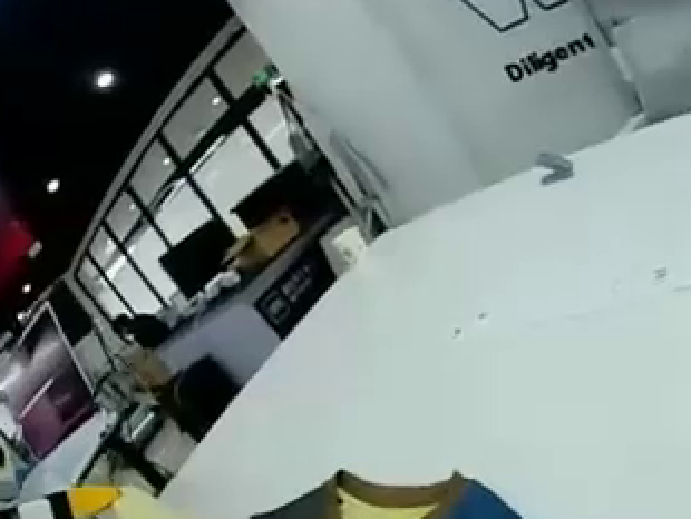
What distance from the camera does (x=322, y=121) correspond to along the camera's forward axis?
8.859 feet

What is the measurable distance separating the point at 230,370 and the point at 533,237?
2341 mm

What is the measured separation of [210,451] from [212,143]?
3930 millimetres

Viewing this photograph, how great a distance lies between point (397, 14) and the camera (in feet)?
8.147

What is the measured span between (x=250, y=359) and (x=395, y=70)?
5.817ft

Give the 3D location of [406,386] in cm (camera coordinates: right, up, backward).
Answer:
(6.3, -13.1, -47.3)

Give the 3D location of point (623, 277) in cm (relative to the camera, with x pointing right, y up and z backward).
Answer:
(26.4, -0.7, -39.8)

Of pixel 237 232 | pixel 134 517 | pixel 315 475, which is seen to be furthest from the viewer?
pixel 237 232

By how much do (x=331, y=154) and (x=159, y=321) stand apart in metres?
1.706

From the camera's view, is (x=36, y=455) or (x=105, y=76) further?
(x=105, y=76)

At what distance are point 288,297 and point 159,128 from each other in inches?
114.77

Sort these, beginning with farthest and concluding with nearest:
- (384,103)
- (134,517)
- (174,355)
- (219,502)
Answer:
1. (174,355)
2. (384,103)
3. (219,502)
4. (134,517)

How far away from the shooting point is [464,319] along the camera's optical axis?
1.731 ft

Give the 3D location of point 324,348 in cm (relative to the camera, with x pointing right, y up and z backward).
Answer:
(-3.4, -14.1, -73.9)

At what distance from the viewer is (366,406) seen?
48.8 cm

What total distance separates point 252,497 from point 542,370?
33.7cm

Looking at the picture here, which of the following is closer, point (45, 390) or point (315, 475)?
point (315, 475)

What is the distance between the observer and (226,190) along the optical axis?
4384 mm

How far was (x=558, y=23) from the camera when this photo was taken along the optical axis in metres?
2.103

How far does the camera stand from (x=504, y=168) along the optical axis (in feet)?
8.603

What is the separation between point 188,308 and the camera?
2.953 meters

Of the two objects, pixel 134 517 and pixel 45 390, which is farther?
pixel 45 390

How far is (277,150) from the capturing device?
392.1 centimetres
